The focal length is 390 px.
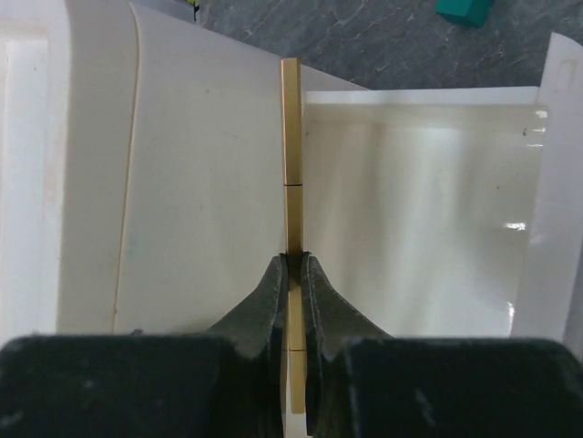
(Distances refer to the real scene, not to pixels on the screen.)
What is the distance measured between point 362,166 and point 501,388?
20.8cm

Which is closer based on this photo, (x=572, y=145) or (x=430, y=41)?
(x=572, y=145)

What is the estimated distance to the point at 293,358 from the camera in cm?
13.0

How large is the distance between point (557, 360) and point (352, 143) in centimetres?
20.4

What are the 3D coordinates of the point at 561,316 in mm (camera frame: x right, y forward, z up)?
(80, 113, -29)

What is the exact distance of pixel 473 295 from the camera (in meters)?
0.195

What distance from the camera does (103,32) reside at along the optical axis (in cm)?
12.1

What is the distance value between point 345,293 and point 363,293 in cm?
1.1

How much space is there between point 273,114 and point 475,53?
0.184 meters

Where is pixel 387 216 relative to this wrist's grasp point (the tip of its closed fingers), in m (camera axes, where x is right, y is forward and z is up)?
(0.054, 0.078, 0.019)

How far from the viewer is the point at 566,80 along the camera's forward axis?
109mm

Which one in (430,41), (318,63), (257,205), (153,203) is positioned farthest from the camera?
(318,63)

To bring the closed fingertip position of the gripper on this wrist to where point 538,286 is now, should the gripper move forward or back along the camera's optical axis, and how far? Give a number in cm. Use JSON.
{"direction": "back", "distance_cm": 3.2}

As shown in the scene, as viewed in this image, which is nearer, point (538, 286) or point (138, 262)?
point (538, 286)

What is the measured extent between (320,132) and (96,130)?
0.127 m

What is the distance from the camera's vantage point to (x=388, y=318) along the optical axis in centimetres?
22.9

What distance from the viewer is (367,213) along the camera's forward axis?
0.237 meters

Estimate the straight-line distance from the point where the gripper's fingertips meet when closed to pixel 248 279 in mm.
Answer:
43

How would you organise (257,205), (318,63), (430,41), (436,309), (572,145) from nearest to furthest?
(572,145), (257,205), (436,309), (430,41), (318,63)

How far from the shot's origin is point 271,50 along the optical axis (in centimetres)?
43.0

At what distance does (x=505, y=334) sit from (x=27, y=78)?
0.939 feet

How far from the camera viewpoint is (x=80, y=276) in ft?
0.443

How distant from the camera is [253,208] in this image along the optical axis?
6.93 inches

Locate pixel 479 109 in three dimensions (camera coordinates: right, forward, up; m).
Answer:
(0.067, 0.138, 0.039)

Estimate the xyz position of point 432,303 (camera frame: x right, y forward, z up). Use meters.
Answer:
(0.076, 0.211, -0.046)

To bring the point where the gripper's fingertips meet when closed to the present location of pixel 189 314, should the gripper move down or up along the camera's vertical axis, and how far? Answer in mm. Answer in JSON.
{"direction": "down", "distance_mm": 23}
